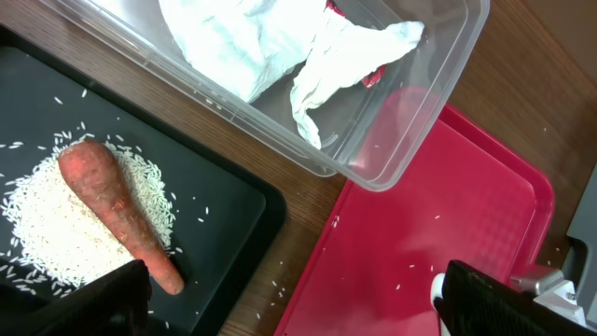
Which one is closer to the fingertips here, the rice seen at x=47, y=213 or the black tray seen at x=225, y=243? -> The black tray
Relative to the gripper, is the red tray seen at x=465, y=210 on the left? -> No
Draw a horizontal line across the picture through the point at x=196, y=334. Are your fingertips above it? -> Yes
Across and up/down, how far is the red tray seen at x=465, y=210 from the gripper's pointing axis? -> Right: 205 mm, then down: 138 mm
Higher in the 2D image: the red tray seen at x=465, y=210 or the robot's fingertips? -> The red tray seen at x=465, y=210
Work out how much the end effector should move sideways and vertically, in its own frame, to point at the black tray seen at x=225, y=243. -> Left: 70 mm, then down: 118 mm
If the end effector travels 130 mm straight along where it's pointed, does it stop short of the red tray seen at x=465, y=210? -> Yes
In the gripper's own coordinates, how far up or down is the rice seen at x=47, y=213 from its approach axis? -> Down: 65 mm
